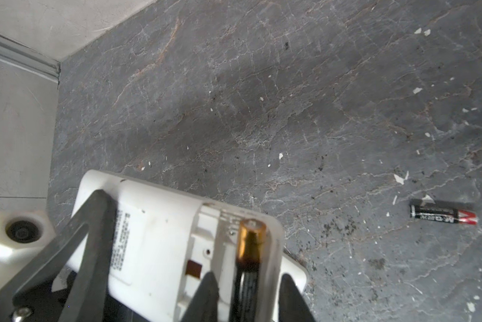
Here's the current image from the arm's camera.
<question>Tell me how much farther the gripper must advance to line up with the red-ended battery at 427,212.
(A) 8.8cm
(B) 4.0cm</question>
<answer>(A)</answer>
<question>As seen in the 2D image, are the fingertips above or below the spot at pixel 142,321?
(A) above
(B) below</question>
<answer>(A)</answer>
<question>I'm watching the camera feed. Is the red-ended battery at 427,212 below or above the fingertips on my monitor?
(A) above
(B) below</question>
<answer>(A)</answer>
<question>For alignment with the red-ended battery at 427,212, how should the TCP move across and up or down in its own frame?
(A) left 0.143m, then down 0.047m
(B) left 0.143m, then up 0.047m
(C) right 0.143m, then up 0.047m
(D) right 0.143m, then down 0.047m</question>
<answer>(D)</answer>
